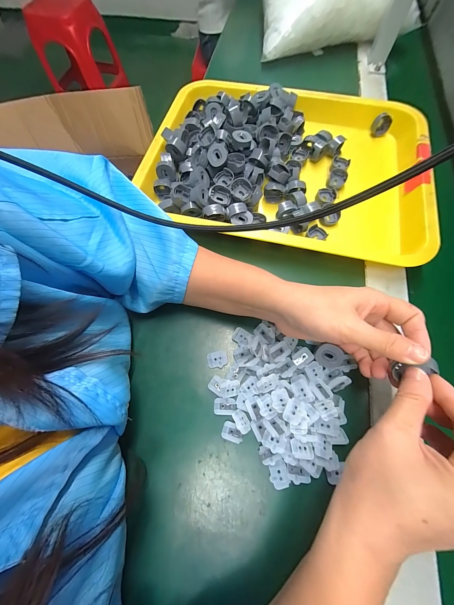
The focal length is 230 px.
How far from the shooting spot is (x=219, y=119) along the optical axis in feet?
1.130

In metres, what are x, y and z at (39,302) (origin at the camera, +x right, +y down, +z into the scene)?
(-0.130, 0.000, 0.161)

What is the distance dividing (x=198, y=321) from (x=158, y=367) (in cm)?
6.7

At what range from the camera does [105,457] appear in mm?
178

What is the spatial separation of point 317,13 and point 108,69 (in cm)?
209.8

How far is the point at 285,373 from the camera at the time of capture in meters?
0.234

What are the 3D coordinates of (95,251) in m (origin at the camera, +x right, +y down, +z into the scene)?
(-0.114, -0.044, 0.202)

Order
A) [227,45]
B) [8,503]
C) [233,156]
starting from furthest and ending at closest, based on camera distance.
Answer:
[227,45], [233,156], [8,503]

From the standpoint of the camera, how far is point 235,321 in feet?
0.886

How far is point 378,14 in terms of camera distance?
431 millimetres

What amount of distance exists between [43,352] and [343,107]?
0.511 m

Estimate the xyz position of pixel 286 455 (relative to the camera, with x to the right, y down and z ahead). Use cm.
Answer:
(5.4, 13.9, 21.0)

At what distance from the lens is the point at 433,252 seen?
0.850 feet

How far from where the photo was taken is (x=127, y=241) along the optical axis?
21.9 cm

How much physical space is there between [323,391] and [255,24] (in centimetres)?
78.4

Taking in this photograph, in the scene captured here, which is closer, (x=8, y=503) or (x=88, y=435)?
(x=8, y=503)

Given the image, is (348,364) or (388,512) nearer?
(388,512)

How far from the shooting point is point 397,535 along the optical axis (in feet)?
0.428

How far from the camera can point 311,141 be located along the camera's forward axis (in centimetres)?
34.8

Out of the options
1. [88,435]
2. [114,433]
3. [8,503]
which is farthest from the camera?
[114,433]

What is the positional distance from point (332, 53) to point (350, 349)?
24.40 inches

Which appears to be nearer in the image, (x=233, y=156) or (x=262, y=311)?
(x=262, y=311)

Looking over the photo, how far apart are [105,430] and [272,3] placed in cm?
71.4
